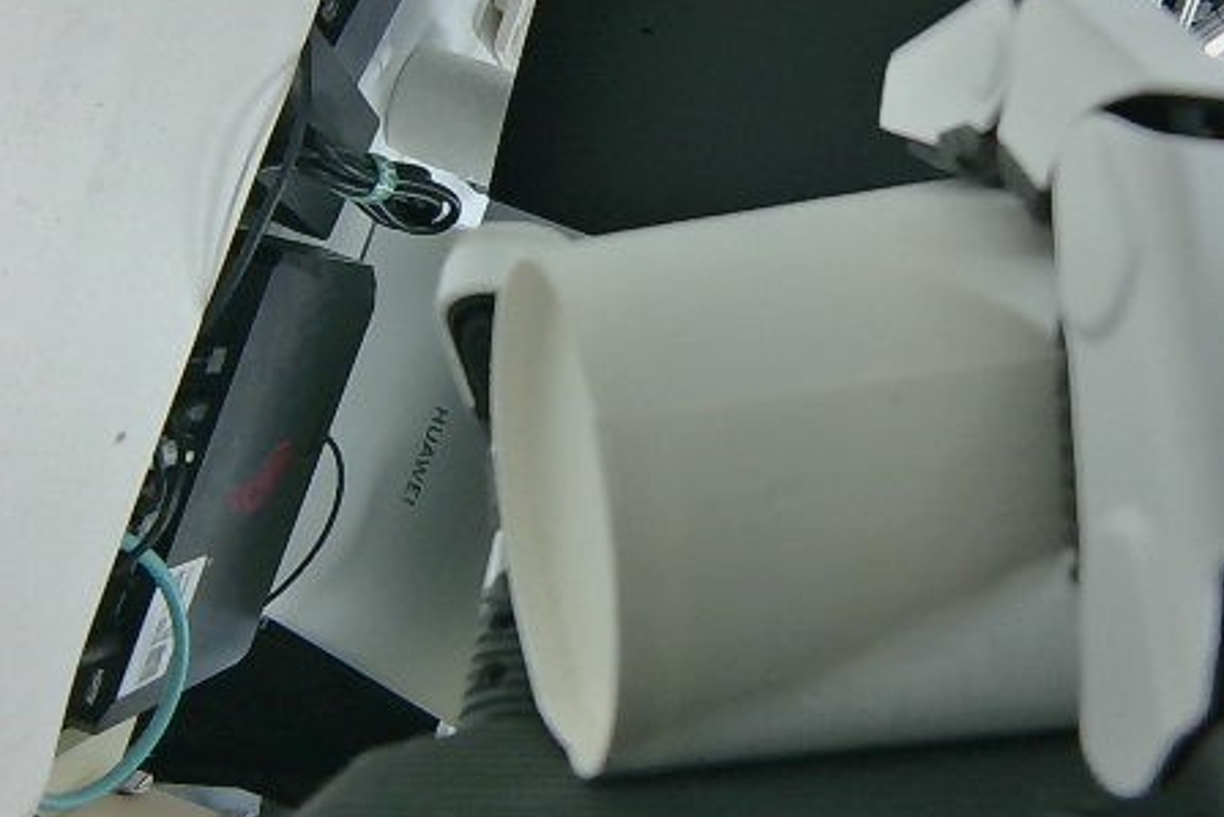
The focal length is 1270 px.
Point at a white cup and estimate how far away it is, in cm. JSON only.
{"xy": [782, 441], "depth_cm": 9.7}
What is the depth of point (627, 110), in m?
0.753
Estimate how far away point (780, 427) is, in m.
0.097
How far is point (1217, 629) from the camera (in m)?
0.081
